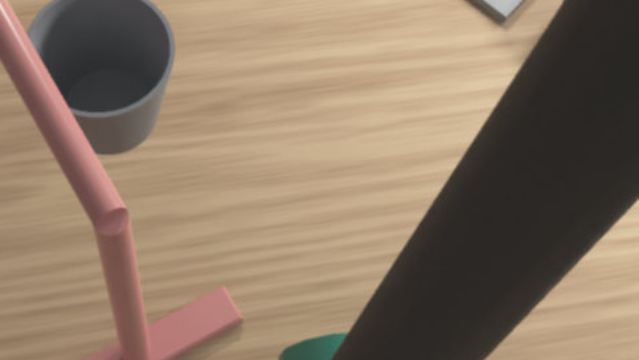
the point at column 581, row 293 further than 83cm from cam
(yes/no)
Yes.
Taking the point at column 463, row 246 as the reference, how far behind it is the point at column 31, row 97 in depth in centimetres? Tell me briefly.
by 21.7cm
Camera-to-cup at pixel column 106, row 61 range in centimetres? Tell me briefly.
Roughly 96.4cm from the viewpoint.
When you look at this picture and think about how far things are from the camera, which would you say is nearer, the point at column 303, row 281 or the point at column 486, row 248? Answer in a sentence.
That would be the point at column 486, row 248.
